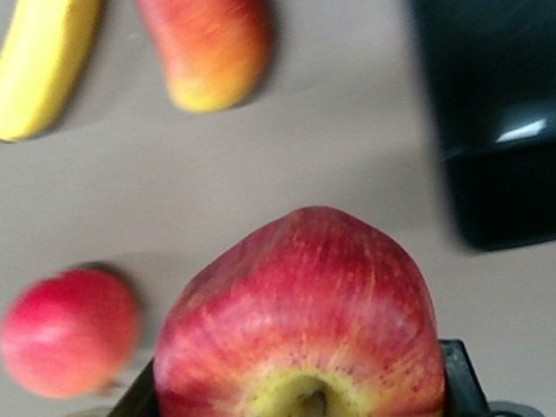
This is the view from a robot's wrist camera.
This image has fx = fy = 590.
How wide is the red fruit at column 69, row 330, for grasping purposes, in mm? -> Roughly 77mm.
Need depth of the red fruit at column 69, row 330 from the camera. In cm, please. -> Roughly 35.0cm.
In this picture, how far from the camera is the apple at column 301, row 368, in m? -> Roughly 0.116m.
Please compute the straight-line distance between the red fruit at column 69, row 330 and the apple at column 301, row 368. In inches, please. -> Roughly 11.4in.
